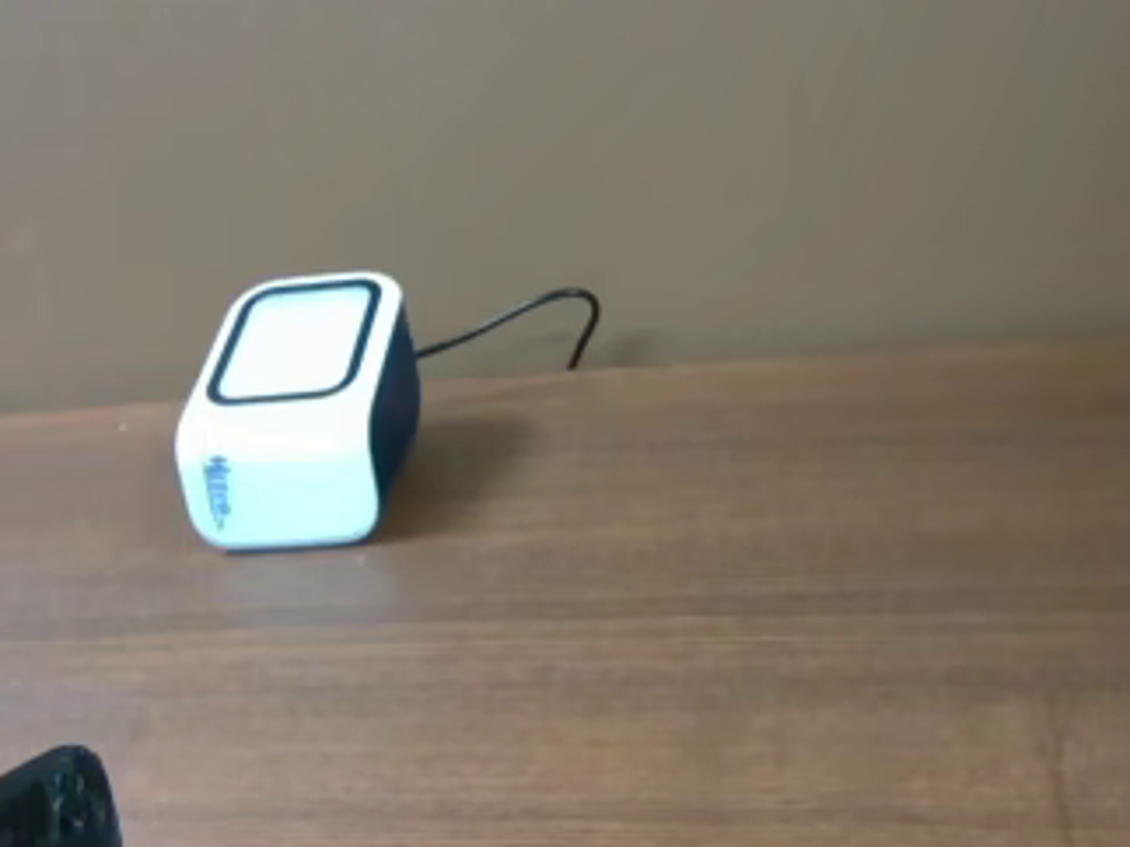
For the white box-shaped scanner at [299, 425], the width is 10.3 cm.
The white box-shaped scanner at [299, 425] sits 48.9 cm from the camera.
